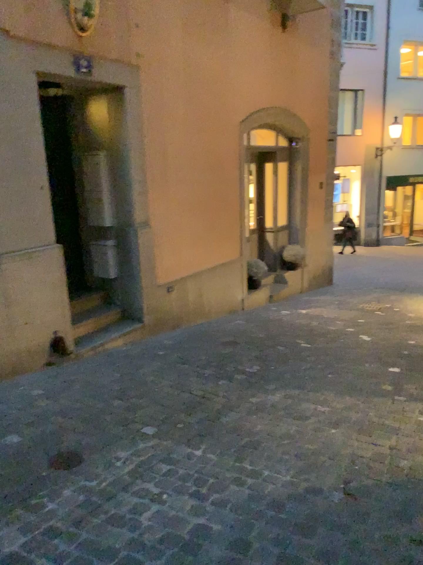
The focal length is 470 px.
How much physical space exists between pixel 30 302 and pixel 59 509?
203 centimetres

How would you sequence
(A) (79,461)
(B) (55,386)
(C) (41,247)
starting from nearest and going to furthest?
(A) (79,461), (B) (55,386), (C) (41,247)

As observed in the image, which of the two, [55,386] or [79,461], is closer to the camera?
[79,461]

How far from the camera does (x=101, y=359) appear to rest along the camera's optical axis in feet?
13.9

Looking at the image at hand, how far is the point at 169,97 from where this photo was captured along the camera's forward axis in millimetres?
4945

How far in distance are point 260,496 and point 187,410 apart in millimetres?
1102

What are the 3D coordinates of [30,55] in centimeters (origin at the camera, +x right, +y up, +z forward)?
(-140, 172, 362)

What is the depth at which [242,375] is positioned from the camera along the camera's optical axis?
4.06 metres

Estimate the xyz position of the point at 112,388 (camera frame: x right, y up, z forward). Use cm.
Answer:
(-76, -87, 361)

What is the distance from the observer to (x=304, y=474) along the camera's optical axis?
8.13 ft

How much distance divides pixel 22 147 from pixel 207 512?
2.96 m

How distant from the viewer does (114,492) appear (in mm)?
2311

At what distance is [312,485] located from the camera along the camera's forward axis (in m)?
2.38

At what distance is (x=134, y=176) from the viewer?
492cm

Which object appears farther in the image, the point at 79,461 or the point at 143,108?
the point at 143,108

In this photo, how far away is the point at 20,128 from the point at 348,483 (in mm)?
3337

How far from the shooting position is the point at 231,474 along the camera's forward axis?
2.48 m

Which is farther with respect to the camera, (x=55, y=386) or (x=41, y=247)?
(x=41, y=247)

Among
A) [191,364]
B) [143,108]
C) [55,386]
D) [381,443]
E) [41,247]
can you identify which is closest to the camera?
[381,443]

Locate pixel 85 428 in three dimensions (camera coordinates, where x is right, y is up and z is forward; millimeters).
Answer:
(-792, -963, 2959)

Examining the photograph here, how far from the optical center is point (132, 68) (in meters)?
4.56

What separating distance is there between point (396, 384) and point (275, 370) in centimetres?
102

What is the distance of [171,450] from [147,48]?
12.6 feet
